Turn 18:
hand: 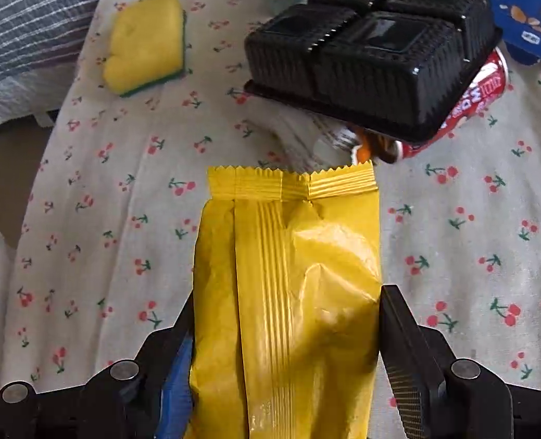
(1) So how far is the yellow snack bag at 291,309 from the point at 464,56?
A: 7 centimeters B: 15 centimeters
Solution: B
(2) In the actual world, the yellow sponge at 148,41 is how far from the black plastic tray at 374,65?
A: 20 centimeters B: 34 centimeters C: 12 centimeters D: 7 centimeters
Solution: A
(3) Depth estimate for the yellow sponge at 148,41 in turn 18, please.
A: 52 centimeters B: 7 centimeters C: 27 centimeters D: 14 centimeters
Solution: C
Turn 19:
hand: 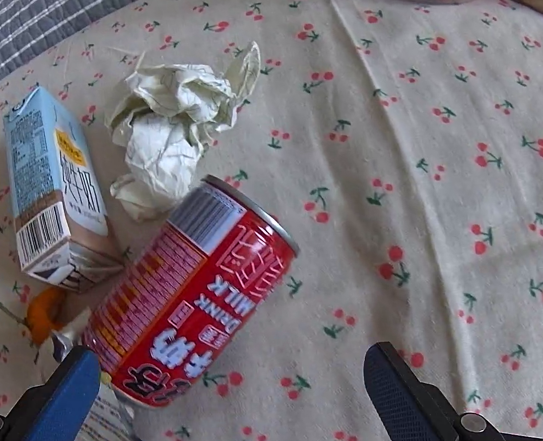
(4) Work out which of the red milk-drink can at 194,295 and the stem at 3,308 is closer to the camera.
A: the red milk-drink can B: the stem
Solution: A
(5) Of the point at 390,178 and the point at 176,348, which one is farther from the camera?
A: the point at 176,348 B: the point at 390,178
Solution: B
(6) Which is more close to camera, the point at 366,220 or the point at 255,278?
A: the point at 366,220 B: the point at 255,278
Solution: B
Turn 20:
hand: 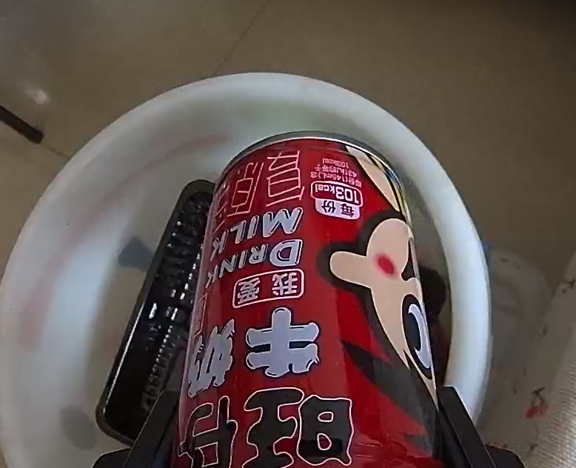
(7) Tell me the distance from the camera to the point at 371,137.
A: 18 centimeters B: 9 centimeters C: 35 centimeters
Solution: A
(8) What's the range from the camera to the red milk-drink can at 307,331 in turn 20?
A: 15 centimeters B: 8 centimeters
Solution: B
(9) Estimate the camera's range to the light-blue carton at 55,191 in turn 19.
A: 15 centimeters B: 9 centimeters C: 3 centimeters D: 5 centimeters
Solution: A
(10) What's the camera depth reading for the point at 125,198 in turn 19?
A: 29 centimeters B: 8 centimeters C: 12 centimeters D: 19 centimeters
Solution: D
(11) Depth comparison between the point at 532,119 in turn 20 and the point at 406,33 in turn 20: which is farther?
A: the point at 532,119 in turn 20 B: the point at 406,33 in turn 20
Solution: B
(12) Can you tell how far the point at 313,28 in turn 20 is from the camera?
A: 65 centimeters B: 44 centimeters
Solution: A
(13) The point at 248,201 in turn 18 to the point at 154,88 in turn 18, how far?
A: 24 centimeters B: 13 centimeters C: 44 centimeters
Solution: A
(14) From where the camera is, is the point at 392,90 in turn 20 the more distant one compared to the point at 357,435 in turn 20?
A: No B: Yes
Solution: B
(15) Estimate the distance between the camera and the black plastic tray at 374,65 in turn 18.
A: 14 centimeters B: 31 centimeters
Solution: A
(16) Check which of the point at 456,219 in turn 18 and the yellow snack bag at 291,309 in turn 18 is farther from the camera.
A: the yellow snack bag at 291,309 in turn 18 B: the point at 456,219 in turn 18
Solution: B
